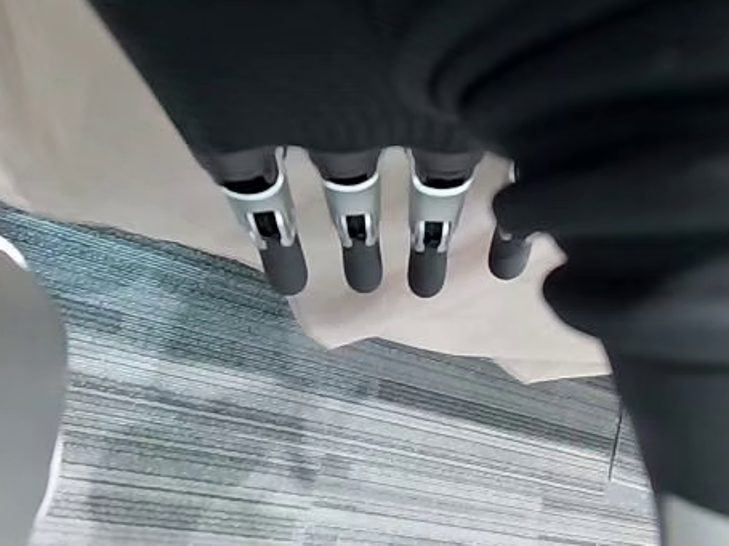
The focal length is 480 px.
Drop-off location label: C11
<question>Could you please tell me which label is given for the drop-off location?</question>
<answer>The drop-off location label is C11.</answer>
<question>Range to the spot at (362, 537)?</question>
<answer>57.4 cm</answer>
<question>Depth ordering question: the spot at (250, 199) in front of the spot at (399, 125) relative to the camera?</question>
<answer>No</answer>
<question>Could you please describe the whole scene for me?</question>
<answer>A robotic hand with dark fingertips and silvery-grey joints reaches into view from beneath a black covering. Behind it is a pale beige, cloth-like material with an uneven lower edge, above a striped grey and bluish carpet. A smooth grey shape with a white edge is partly visible on the left.</answer>
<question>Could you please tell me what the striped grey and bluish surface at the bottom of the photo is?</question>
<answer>A carpeted floor</answer>
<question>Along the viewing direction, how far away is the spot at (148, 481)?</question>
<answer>51.0 cm</answer>
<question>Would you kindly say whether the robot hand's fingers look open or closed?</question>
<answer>Open, with fingers extended</answer>
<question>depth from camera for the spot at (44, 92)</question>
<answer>21.0 cm</answer>
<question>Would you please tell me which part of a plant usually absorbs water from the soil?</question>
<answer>A plant's roots usually absorb water from the soil.</answer>
